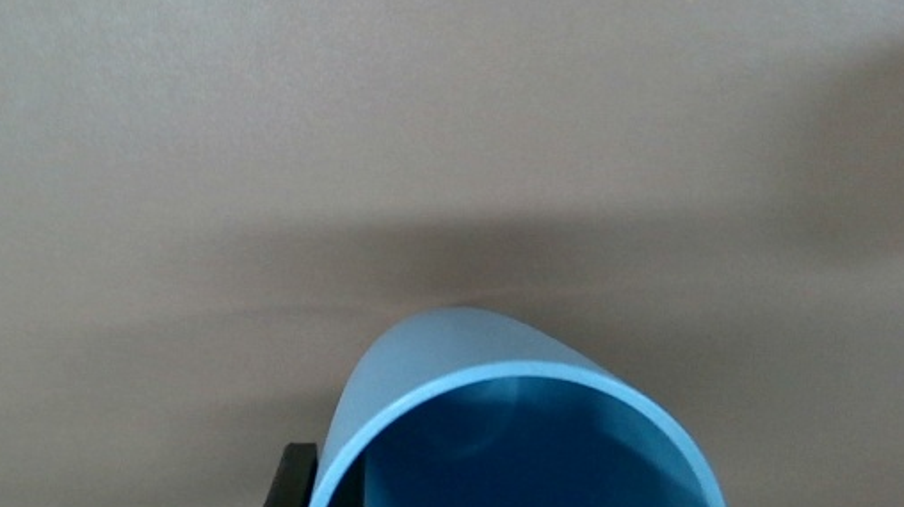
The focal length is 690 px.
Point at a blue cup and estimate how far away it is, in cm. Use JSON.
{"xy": [490, 431], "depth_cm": 24.8}
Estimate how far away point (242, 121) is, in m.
0.251
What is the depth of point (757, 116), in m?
0.257
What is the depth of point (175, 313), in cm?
26.2
